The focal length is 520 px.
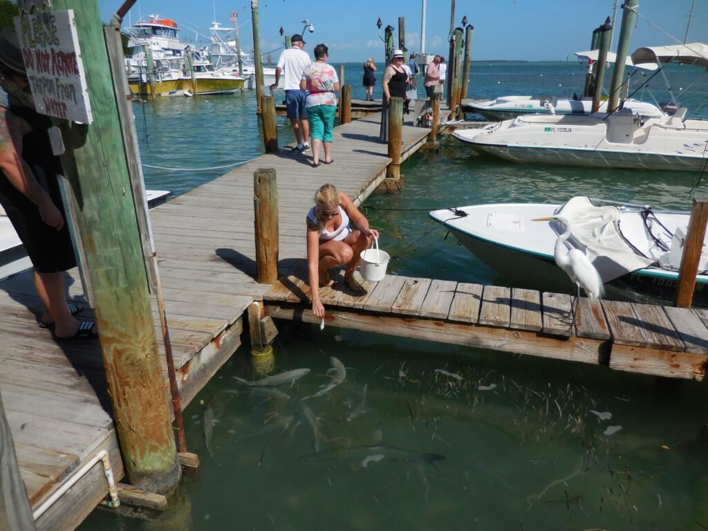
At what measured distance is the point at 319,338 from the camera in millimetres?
5277

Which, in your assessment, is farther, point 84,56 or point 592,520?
point 592,520

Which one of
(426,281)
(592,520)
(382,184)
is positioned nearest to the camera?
(592,520)

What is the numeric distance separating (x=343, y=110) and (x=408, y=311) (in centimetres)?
1176

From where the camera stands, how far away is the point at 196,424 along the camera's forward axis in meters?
4.09

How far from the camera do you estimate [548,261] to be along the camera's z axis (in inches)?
220

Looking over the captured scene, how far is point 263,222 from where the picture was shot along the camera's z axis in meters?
4.68

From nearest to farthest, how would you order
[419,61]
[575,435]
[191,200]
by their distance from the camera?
[575,435] → [191,200] → [419,61]

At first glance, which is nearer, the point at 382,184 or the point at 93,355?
the point at 93,355

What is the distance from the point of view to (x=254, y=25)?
71.6 feet

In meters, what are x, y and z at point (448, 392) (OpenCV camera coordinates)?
(0.83, 1.12, 4.55)

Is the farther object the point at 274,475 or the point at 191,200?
the point at 191,200

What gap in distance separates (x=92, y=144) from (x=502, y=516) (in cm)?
324

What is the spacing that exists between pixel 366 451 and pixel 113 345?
1984mm

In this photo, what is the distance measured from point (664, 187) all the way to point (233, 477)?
11.9 meters

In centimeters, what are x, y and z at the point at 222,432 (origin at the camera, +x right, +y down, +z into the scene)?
(-102, 130, 401)

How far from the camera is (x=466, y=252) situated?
7.86 m

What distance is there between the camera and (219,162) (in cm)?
1462

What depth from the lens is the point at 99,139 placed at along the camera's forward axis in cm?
240

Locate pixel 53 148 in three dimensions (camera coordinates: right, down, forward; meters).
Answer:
(-1.39, -0.54, 2.38)

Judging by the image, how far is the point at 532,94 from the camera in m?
42.8

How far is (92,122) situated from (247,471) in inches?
98.9

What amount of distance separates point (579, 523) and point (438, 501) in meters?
0.89
